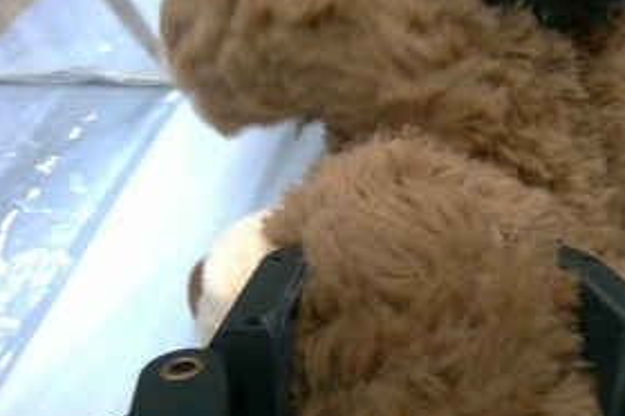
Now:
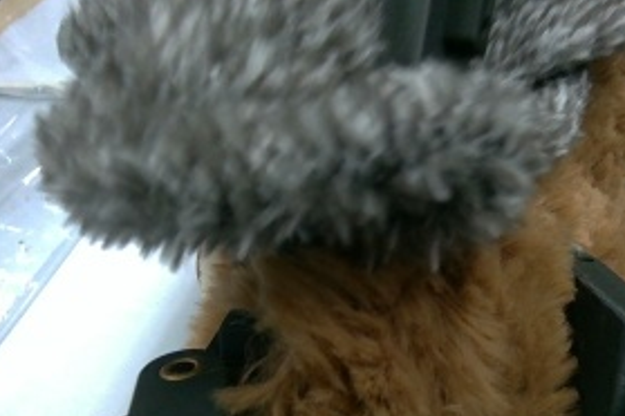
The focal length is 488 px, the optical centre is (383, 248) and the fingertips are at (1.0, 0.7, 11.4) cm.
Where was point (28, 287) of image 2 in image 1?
[64, 262]
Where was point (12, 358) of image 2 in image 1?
[55, 329]
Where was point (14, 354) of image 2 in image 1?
[56, 325]
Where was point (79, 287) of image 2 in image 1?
[109, 260]
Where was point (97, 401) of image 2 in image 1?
[133, 366]
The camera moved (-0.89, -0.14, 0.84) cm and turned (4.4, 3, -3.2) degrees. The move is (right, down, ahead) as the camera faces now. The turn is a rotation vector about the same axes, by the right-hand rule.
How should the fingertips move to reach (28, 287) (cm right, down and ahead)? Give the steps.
In image 1: (64, 262)
Lens distortion: small
Without the rotation = (64, 262) rotated by (-4.4, -3, 3.2) degrees = (24, 282)
Disparity in y = 282 - 287 = -5 px, too small to triangulate
Depth ≈ 23.5 cm
Right of the camera ≈ -17.3 cm
Down from the camera ≈ 1.9 cm
From the fingertips = (right, down, depth) - fingertips = (-17.3, 1.9, 23.5) - (1.0, 0.7, 11.4) = (-18.3, 1.2, 12.1) cm
Is that point where the fingertips would close? no
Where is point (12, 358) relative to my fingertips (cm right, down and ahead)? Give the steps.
In image 1: (55, 329)
Lens distortion: small
Without the rotation = (55, 329) rotated by (-4.4, -3, 3.2) degrees = (6, 352)
Disparity in x = 6 - 12 = -6 px, too small to triangulate
Depth ≈ 21.2 cm
Right of the camera ≈ -16.3 cm
Down from the camera ≈ 4.9 cm
From the fingertips = (right, down, depth) - fingertips = (-16.3, 4.9, 21.2) - (1.0, 0.7, 11.4) = (-17.3, 4.2, 9.8) cm
Is that point where the fingertips would close? no
